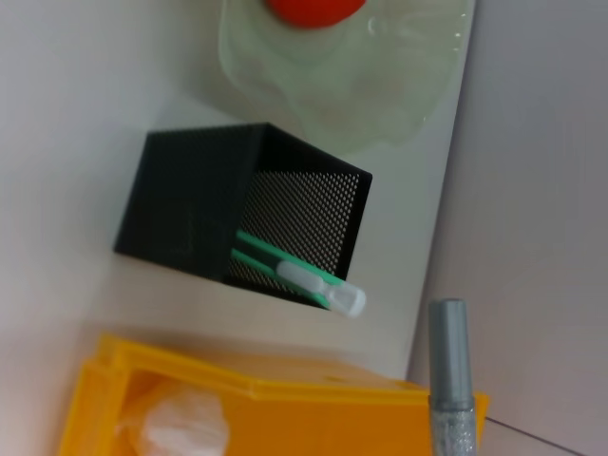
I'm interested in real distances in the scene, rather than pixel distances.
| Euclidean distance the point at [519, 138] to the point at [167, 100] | 27.9 centimeters. |
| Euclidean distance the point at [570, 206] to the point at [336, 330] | 19.4 centimeters. |
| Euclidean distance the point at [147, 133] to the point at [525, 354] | 31.1 centimeters. |
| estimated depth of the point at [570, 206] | 42.2 centimeters. |
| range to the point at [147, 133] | 32.4 centimeters. |
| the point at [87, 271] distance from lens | 30.9 centimeters. |
